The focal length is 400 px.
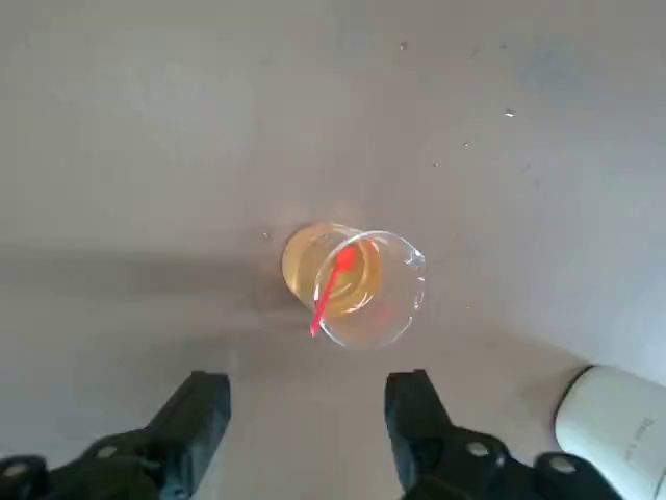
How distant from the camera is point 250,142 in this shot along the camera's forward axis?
11.85 inches

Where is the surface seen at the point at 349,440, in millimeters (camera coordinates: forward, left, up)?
(383, -12, -177)

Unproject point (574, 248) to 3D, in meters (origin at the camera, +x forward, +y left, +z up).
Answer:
(0.444, -0.265, 0.007)

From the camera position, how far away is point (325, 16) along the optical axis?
30.4cm

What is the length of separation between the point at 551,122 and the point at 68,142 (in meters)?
0.418

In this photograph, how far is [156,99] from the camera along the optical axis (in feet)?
0.899

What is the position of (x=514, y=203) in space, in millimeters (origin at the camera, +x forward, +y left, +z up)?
(401, -178, 51)

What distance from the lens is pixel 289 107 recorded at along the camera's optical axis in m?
0.307

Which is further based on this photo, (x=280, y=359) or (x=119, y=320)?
(x=280, y=359)

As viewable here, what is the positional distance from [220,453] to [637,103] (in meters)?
0.554

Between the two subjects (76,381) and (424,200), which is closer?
(76,381)

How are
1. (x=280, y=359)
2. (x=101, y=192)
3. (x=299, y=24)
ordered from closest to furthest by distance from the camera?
(x=101, y=192), (x=299, y=24), (x=280, y=359)

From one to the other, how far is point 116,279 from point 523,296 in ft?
1.268

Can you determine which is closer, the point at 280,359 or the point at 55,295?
the point at 55,295

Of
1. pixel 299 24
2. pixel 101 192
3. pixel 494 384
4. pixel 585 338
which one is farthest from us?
pixel 585 338

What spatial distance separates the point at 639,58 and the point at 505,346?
0.340 meters

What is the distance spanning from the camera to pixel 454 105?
357 mm

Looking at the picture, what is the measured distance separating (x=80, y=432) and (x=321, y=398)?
0.188 meters

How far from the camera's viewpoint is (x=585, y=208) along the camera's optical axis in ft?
1.440

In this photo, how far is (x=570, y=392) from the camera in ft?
1.570

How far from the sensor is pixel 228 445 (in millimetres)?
339

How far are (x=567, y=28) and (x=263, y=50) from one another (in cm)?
30.2

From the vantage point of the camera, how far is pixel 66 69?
253mm
